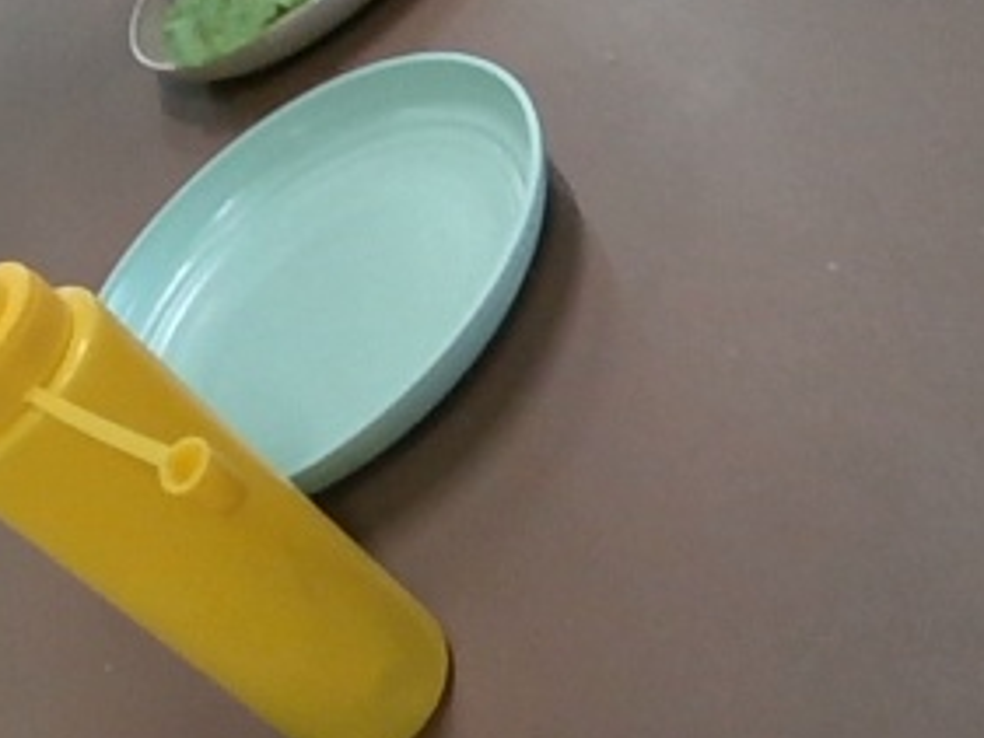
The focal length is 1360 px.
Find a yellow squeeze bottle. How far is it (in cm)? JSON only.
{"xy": [36, 403], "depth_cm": 25.7}
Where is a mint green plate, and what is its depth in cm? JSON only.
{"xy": [323, 281], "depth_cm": 47.3}
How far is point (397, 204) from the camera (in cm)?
47.4
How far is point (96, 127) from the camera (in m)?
0.703
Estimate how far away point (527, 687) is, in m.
0.324
